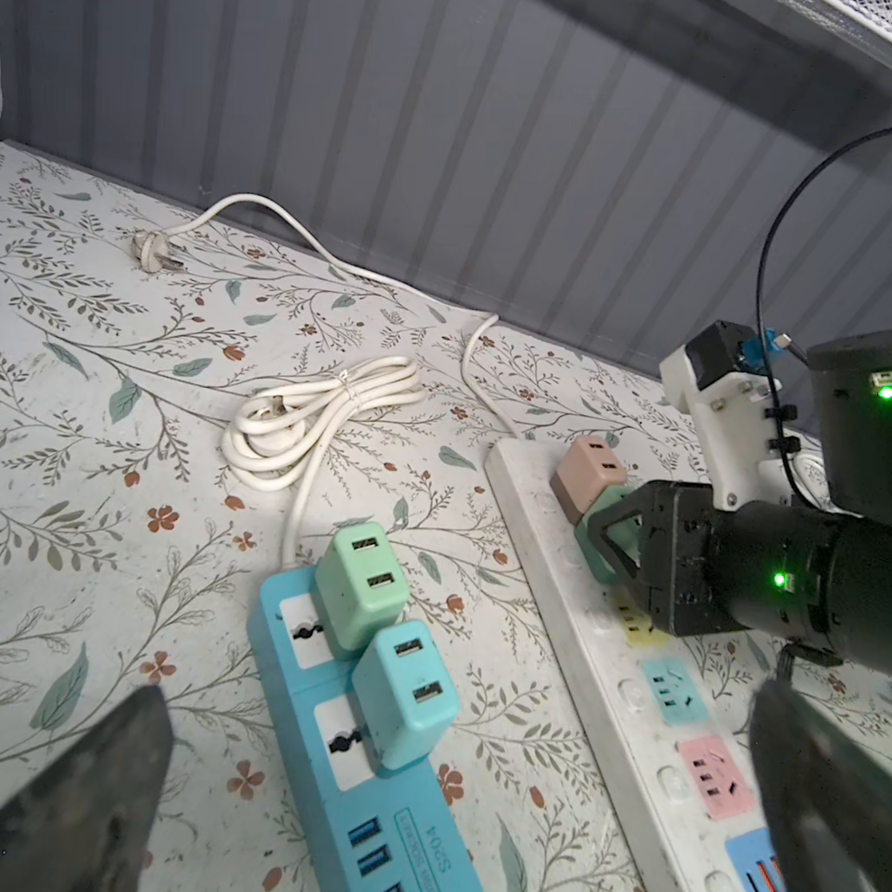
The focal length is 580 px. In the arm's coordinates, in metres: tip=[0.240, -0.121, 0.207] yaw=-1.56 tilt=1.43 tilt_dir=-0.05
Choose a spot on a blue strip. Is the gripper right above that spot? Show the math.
Blue strip: pixel (383, 817)
Spot straight below the gripper: below the image
Error right in the image ≈ 0.036 m
Error up in the image ≈ 0.050 m
Image right, in the arm's axes = (cos(yaw), sin(yaw)) = (cos(-1.56), sin(-1.56)) = (0.011, -1.000)
Image up, in the arm's axes = (-sin(yaw), cos(yaw)) = (1.000, 0.011)
Move = error right × image right + error up × image up = 0.036 × (0.011, -1.000) + 0.050 × (1.000, 0.011) = (0.050, -0.035) m
Goal = tip + move = (0.240, -0.121) + (0.050, -0.035) = (0.290, -0.156) m
Length of the move = √(0.050² + (-0.035)²) = 0.061 m
Lined up (within 0.02 m)? 0.061 ≥ 0.02, so no
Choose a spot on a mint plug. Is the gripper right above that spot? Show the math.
Mint plug: pixel (359, 588)
Spot straight below the gripper: below the image
Error right in the image ≈ 0.005 m
Error up in the image ≈ 0.111 m
Image right, in the arm's axes = (cos(yaw), sin(yaw)) = (cos(-1.56), sin(-1.56)) = (0.011, -1.000)
Image up, in the arm's axes = (-sin(yaw), cos(yaw)) = (1.000, 0.011)
Move = error right × image right + error up × image up = 0.005 × (0.011, -1.000) + 0.111 × (1.000, 0.011) = (0.111, -0.004) m
Goal = tip + move = (0.240, -0.121) + (0.111, -0.004) = (0.351, -0.125) m
Length of the move = √(0.111² + (-0.004)²) = 0.111 m
Lined up (within 0.02 m)? 0.111 ≥ 0.02, so no
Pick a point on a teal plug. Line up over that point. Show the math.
Teal plug: pixel (409, 692)
Spot straight below the gripper: below the image
Error right in the image ≈ 0.030 m
Error up in the image ≈ 0.074 m
Image right, in the arm's axes = (cos(yaw), sin(yaw)) = (cos(-1.56), sin(-1.56)) = (0.011, -1.000)
Image up, in the arm's axes = (-sin(yaw), cos(yaw)) = (1.000, 0.011)
Move = error right × image right + error up × image up = 0.030 × (0.011, -1.000) + 0.074 × (1.000, 0.011) = (0.074, -0.029) m
Goal = tip + move = (0.240, -0.121) + (0.074, -0.029) = (0.314, -0.150) m
Length of the move = √(0.074² + (-0.029)²) = 0.079 m
Lined up before moving (within 0.02 m)? 0.079 ≥ 0.02, so no
